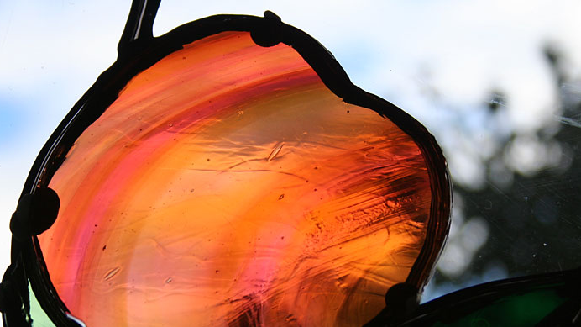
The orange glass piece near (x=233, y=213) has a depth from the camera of 5.9 inches.
